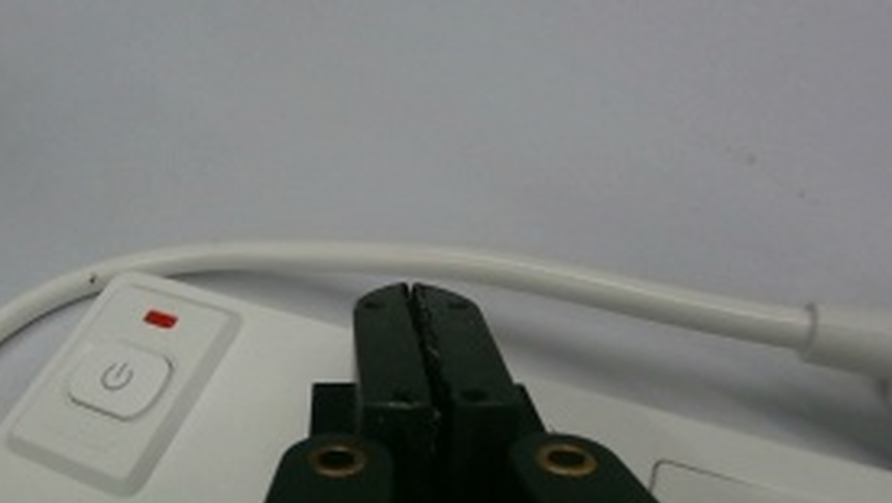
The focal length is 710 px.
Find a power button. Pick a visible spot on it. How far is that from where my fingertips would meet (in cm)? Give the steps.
Where the fingertips would meet: at (405, 342), depth ~ 11.2 cm
Power button: at (118, 378), depth ~ 12.2 cm
Ahead = object depth - fingertip depth = 12.2 - 11.2 = 1.0 cm
Right of the fingertips ~ -4.9 cm
Down from the fingertips ~ 0.7 cm
Total distance = sqrt(ahead**2 + right**2 + down**2) = sqrt(1.0**2 + (-4.9)**2 + 0.7**2) = 5.0 cm
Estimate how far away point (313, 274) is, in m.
0.166
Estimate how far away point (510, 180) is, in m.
0.178
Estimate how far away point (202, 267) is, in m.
0.166
